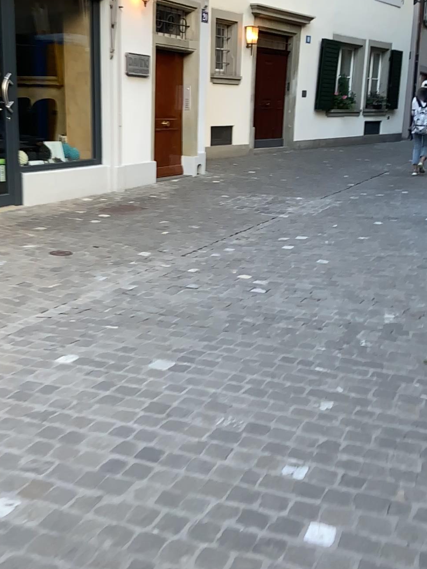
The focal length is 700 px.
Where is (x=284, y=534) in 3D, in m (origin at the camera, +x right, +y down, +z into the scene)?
(0.21, 0.75, 2.14)

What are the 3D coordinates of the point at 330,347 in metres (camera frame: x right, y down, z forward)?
(0.61, 0.33, 3.69)

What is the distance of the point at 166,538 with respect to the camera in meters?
2.14

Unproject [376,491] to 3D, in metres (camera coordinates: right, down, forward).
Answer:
(0.54, 0.68, 2.34)

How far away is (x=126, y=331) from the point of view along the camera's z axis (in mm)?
3946

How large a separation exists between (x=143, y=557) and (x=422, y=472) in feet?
3.33

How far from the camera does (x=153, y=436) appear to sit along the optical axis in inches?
108

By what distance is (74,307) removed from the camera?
4341mm

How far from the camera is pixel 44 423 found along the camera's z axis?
9.37ft

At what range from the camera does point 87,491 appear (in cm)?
237

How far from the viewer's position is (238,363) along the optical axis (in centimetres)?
347

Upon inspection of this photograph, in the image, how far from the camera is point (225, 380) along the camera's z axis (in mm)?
3265

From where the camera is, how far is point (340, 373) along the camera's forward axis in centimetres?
334
